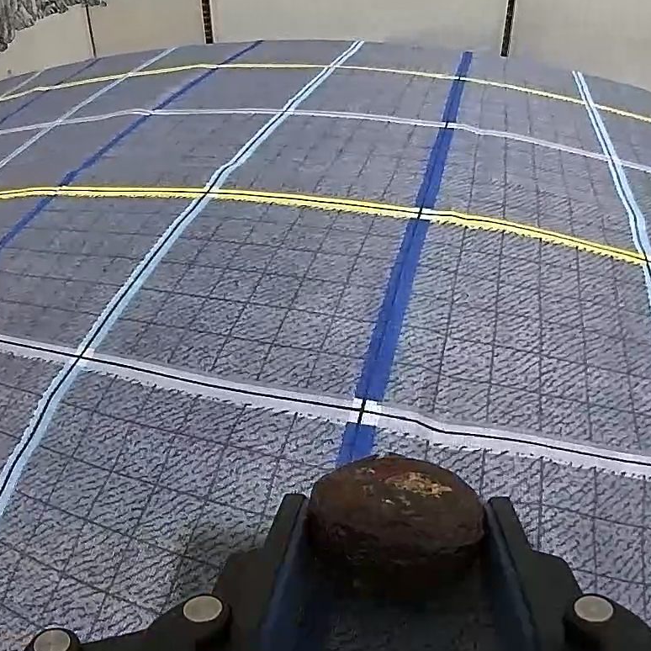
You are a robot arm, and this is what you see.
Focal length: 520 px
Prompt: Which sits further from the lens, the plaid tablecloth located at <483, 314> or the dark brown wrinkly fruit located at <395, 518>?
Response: The plaid tablecloth.

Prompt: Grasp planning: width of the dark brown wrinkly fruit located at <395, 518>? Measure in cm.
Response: 3.6 cm.

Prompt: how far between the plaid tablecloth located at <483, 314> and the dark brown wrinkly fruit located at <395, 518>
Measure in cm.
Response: 9.8 cm.

